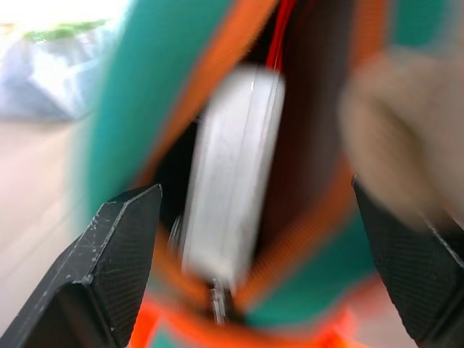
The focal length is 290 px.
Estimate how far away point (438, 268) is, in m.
0.060
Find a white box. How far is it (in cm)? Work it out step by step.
Location: (233, 181)
Opposite edges: (209, 279), (250, 66)
Apparent size = √((250 - 209)² + (279 - 66)²) = 217 px
Real size ≈ 7.5 cm
Distance = focal length × real size / apparent size = 290 × 7.5 / 217 = 10.0 cm
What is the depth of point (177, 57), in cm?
7.1
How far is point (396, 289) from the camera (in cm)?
7.4
